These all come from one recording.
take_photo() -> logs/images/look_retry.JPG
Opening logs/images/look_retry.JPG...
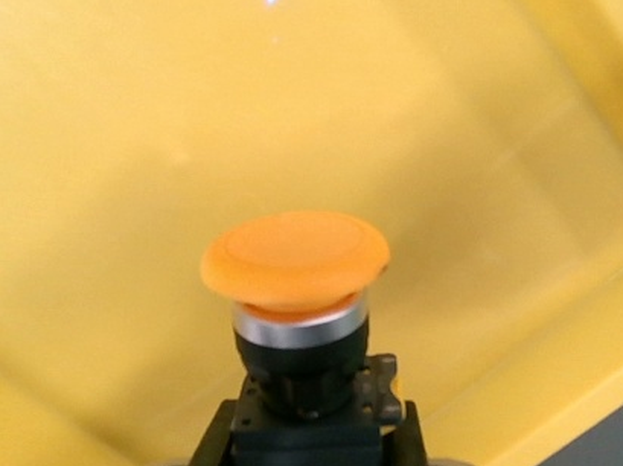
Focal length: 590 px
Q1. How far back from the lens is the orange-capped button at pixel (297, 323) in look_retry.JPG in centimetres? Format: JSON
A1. {"estimate_cm": 12.1}

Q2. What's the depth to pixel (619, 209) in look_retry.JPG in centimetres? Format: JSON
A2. {"estimate_cm": 20.2}

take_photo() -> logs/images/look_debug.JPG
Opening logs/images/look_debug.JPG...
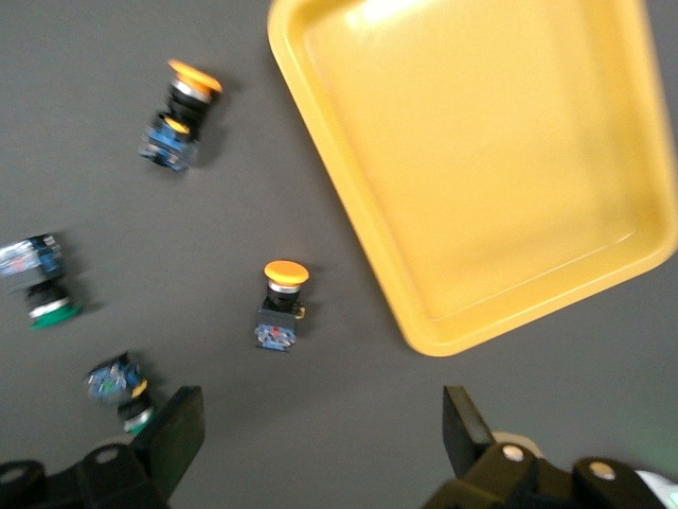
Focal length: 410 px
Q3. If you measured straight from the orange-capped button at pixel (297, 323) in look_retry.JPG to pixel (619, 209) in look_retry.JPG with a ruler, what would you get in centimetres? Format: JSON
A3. {"estimate_cm": 14.1}

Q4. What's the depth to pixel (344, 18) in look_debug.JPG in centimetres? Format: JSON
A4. {"estimate_cm": 32.2}

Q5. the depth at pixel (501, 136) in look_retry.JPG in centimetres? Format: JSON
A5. {"estimate_cm": 19.0}

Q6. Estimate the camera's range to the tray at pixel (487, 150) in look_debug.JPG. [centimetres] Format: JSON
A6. {"estimate_cm": 35.7}

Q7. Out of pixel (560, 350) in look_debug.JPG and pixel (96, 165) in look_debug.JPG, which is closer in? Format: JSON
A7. {"estimate": "pixel (96, 165) in look_debug.JPG"}

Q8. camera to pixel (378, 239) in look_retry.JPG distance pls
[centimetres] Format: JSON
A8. {"estimate_cm": 12.9}

